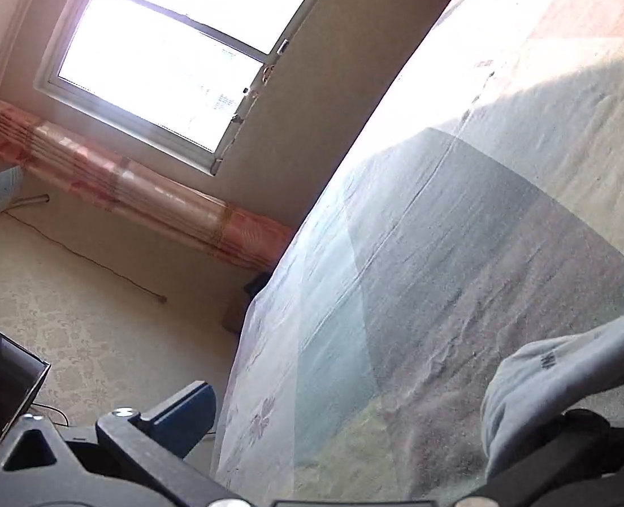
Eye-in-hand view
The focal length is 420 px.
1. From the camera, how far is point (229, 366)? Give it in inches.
Depth: 84.6in.
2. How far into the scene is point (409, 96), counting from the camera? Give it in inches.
Point (409, 96) sits about 34.6in away.
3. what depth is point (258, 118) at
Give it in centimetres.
About 221.0cm from the camera.
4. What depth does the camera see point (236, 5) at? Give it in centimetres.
Looks like 207.9cm.
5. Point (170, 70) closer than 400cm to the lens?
Yes.
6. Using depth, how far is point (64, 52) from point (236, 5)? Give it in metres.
roughly 1.131m
